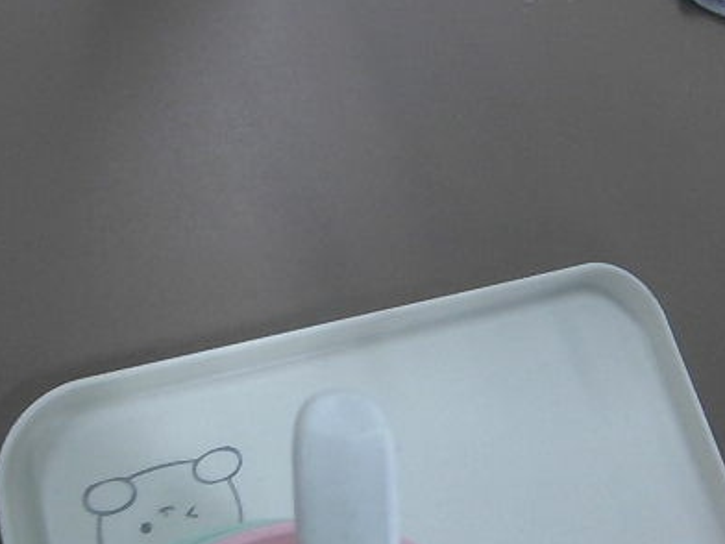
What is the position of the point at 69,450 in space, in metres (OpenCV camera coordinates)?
(-0.105, 0.064, 0.303)

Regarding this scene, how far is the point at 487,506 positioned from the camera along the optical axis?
367 mm

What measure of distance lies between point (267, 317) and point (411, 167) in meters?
0.107

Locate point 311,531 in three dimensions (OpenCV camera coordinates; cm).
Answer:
(-0.9, 4.3, 14.4)

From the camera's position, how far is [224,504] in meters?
0.321

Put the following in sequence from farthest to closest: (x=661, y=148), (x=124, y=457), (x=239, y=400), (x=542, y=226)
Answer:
(x=661, y=148)
(x=542, y=226)
(x=239, y=400)
(x=124, y=457)

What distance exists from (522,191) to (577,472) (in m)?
0.135

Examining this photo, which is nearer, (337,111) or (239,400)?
(239,400)

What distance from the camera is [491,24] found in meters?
0.459

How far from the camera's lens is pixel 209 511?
318 millimetres

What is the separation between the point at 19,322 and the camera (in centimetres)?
31.2

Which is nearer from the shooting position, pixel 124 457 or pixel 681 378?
pixel 124 457

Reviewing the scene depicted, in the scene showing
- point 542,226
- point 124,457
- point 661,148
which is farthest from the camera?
point 661,148

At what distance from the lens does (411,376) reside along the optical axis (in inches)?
14.62

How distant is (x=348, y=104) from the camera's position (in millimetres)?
406

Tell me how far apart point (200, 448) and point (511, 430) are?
0.457 feet

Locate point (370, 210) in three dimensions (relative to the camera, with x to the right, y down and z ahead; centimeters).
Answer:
(0.4, -2.8, 39.2)

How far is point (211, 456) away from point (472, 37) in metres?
0.256

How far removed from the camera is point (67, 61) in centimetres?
35.3

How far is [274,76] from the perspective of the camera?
393 millimetres

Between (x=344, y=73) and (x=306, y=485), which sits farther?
(x=344, y=73)

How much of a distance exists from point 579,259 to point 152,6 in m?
0.236

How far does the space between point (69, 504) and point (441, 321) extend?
174 millimetres
